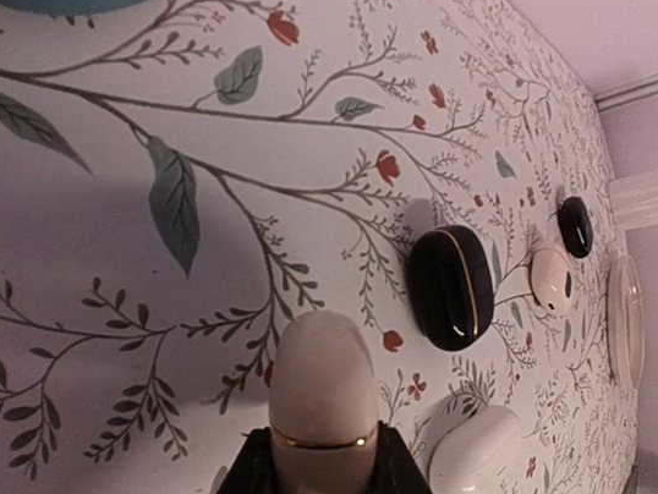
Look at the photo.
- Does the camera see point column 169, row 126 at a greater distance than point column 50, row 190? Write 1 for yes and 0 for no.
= 1
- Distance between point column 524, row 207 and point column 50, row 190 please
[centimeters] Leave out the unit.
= 28.5
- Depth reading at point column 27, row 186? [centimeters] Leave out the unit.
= 8.6
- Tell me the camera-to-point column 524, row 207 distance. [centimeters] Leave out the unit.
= 27.9
